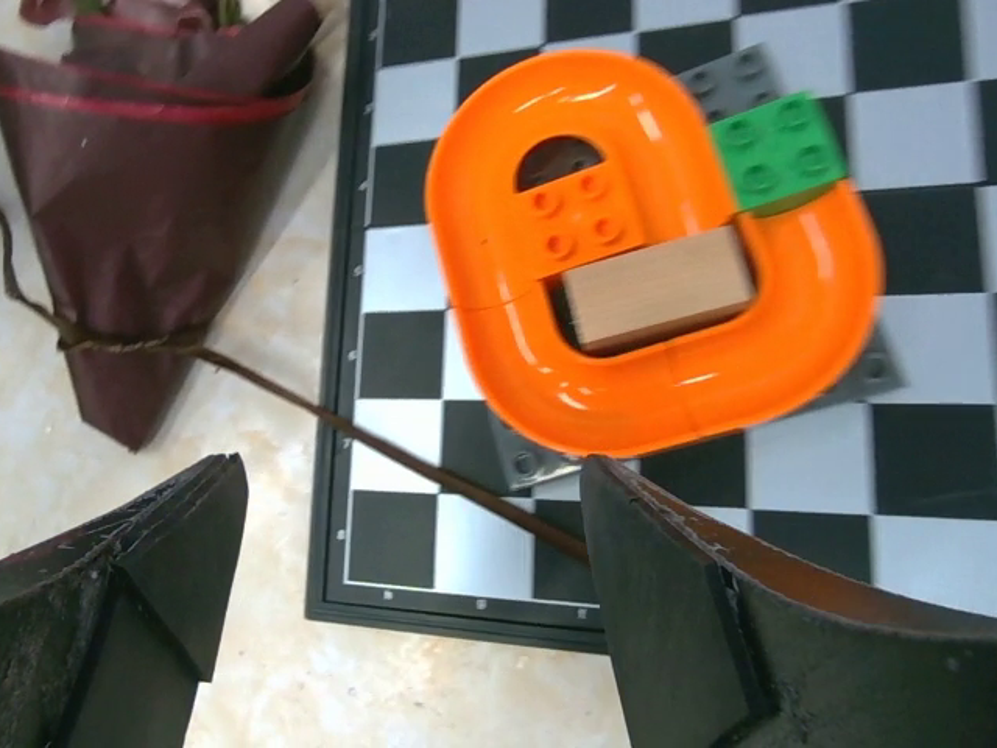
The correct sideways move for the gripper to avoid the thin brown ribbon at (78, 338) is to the right.
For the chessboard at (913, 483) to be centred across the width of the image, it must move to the left.
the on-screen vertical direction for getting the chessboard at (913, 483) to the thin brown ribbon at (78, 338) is up
